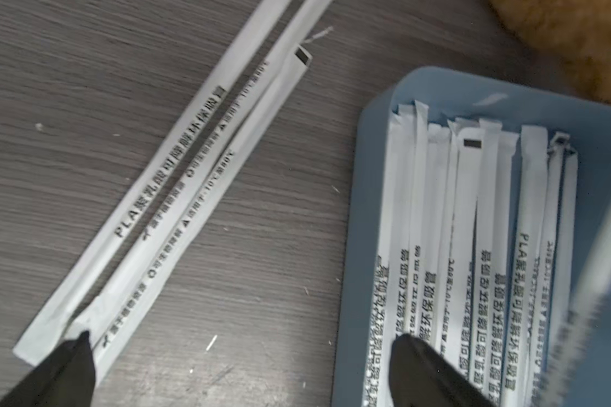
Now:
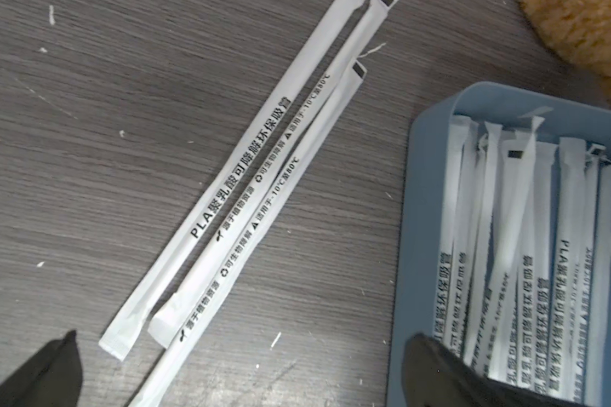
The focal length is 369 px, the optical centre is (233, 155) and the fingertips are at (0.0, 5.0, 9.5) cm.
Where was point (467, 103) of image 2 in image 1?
[413, 89]
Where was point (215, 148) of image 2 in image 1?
[143, 141]
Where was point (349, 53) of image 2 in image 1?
[292, 38]
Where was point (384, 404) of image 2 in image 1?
out of view
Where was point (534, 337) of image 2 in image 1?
[489, 336]
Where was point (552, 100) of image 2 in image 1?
[506, 86]
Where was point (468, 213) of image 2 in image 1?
[421, 206]
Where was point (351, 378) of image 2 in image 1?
[293, 381]
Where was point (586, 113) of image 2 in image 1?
[546, 100]
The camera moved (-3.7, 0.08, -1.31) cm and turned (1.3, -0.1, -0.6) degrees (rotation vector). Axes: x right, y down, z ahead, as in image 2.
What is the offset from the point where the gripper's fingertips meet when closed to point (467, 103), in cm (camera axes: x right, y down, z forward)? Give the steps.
Match in image 1: (413, 89)
Lens distortion: small
Without the rotation = (413, 89) rotated by (-1.3, 0.1, 0.6) degrees = (414, 99)
Parallax in x = 414 − 467 = -53 px
Pixels from centre = 414 − 233 = 181 px
Depth = (focal length × move right − pixels from centre × move ahead) ÷ parallax = (369 × (-3.7) − 181 × (-1.31)) ÷ (-53) = (-1365.3 − (-237.11)) ÷ (-53) = -1128.19 ÷ (-53) = 21.3 cm
Right of the camera ≈ 13.6 cm
Down from the camera ≈ -2.8 cm
From the fingertips = (right, down, depth) − fingertips = (13.6, -2.8, 21.3) − (0.0, 5.0, 9.5) = (13.6, -7.8, 11.8) cm
Would closing now pinch that exact spot? no
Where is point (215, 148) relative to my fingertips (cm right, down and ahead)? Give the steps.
Match in image 1: (143, 141)
Lens distortion: small
Without the rotation = (143, 141) rotated by (-1.3, 0.1, 0.6) degrees = (144, 148)
Parallax in x = 144 − 215 = -71 px
Pixels from centre = 144 − 233 = -89 px
Depth = (focal length × move right − pixels from centre × move ahead) ÷ parallax = (369 × (-3.7) − (-89) × (-1.31)) ÷ (-71) = (-1365.3 − 116.59) ÷ (-71) = -1481.89 ÷ (-71) = 20.9 cm
Right of the camera = (x − centre x) × depth ÷ focal length = (215 − 233) × 20.9 ÷ 369 = -1.0 cm
Down from the camera = (y − centre y) × depth ÷ focal length = (148 − 155) × 20.9 ÷ 369 = -0.4 cm
From the fingertips = (right, down, depth) − fingertips = (-1.0, -0.4, 20.9) − (0.0, 5.0, 9.5) = (-1.0, -5.4, 11.4) cm
Would closing now pinch that exact spot? no
